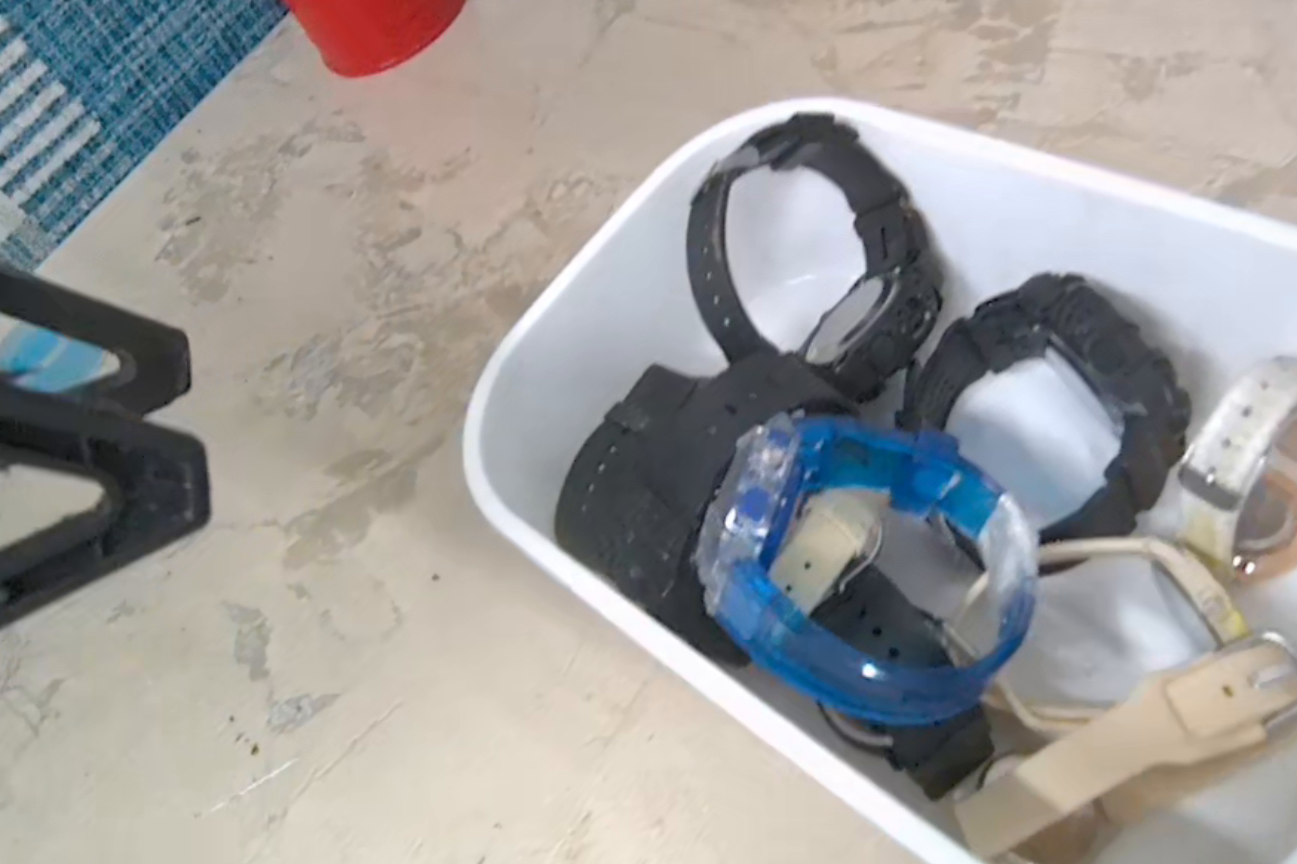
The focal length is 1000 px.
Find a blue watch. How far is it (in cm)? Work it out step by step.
Pixel: (806, 456)
Opposite edges: (810, 697), (931, 431)
Apparent size = √((931 − 810)² + (697 − 431)²) = 292 px
Physical size ≈ 6.9 cm
Depth = focal length × physical size / apparent size = 1000 × 6.9 / 292 = 23.6 cm
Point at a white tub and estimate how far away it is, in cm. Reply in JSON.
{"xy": [1241, 288], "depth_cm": 25.7}
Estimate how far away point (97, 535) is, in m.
0.164
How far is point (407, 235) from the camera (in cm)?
46.8
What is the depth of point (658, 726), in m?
0.303
